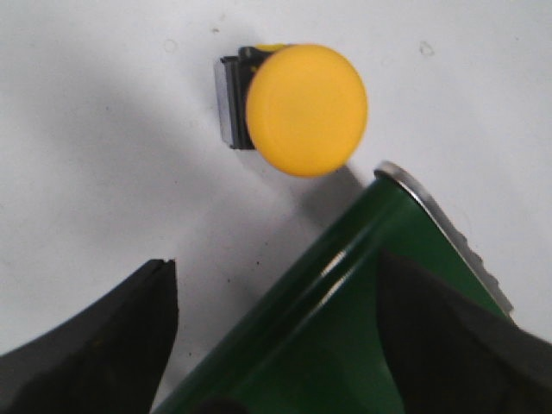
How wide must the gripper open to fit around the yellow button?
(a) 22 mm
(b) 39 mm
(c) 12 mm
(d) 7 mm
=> b
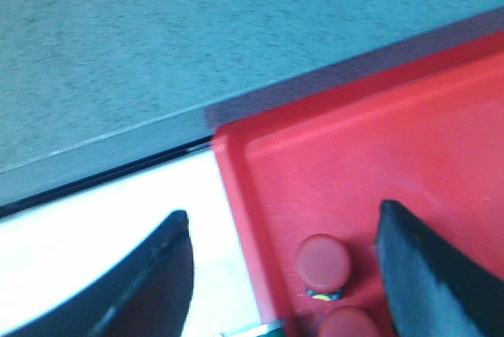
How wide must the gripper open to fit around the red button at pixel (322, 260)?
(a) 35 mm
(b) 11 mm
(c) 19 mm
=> a
